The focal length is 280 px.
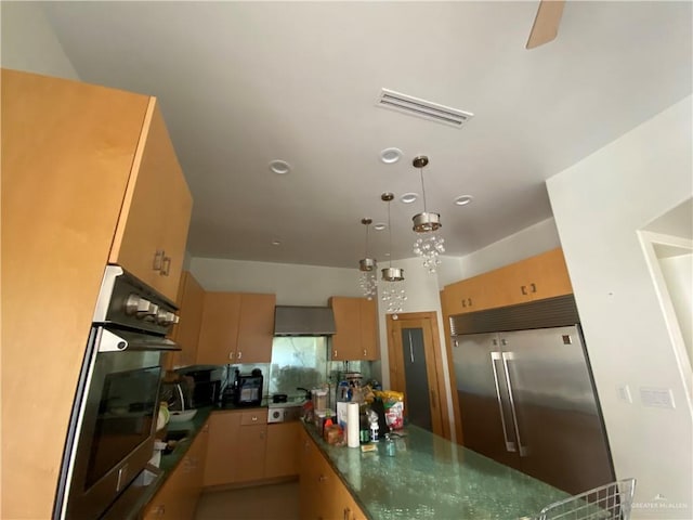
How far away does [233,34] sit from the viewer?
1211mm

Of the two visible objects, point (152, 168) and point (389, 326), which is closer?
point (152, 168)

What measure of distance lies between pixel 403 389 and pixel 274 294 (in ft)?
7.13

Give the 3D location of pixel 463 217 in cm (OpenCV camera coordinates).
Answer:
(123, -45, 295)

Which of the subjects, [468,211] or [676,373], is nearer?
[676,373]

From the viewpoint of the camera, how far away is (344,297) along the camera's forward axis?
14.2 ft

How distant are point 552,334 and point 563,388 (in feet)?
1.32

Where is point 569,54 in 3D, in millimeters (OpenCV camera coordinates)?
(1040, -959, 1321)

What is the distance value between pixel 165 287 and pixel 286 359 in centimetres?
311

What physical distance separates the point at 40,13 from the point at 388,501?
2.40m

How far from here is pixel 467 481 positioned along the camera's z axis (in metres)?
1.35

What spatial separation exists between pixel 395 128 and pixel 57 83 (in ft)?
4.89

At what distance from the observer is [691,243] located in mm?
1910

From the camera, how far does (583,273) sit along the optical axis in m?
2.02

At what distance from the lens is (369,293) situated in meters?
2.50

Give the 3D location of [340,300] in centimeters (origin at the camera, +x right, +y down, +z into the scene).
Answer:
(-9, 60, 416)

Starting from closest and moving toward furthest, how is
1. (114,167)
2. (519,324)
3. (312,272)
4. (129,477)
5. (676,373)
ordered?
(114,167) < (129,477) < (676,373) < (519,324) < (312,272)

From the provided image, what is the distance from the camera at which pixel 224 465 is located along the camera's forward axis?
3.13m

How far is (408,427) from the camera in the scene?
2.27 meters

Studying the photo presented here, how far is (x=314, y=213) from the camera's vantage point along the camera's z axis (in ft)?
9.20

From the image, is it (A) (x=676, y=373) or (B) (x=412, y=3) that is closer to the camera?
(B) (x=412, y=3)

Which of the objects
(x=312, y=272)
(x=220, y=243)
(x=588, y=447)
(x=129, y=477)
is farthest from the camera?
(x=312, y=272)

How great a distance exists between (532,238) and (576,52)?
2.26 metres
